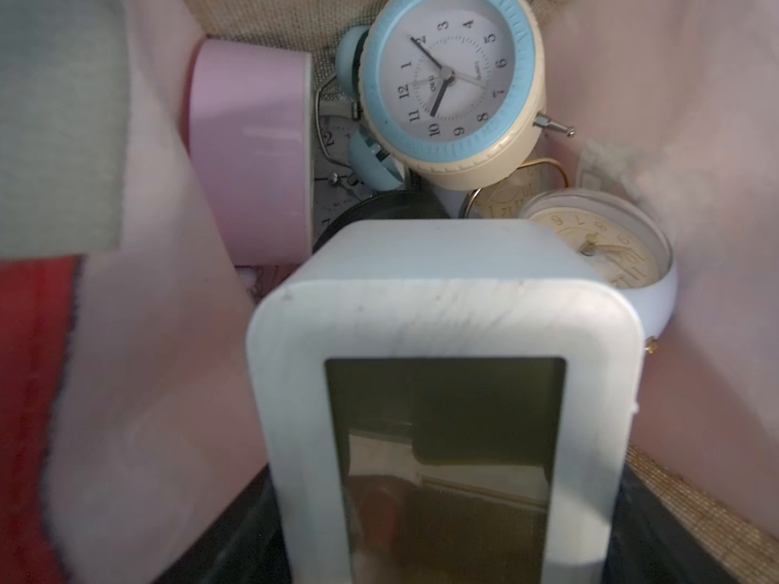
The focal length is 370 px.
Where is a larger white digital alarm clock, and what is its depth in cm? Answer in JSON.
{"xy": [445, 349], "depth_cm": 6.3}
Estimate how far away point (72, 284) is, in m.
0.06
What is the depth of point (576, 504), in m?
0.07
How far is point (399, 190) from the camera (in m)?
0.20
